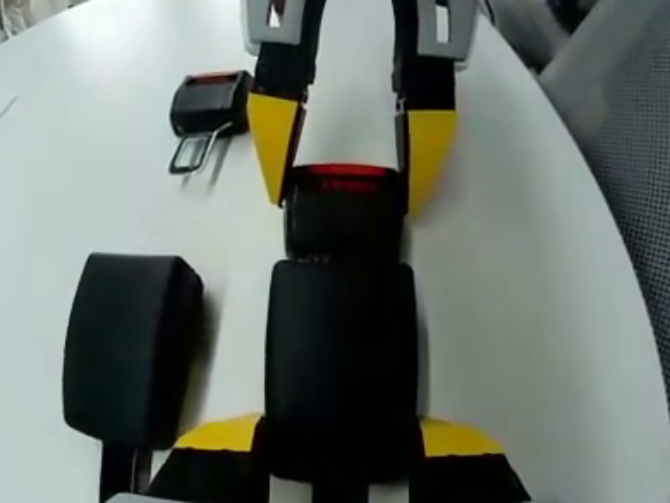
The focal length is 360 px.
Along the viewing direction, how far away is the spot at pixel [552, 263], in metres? 0.165 m
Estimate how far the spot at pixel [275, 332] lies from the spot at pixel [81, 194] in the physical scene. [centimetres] 17.1 cm
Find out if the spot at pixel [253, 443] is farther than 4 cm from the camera yep
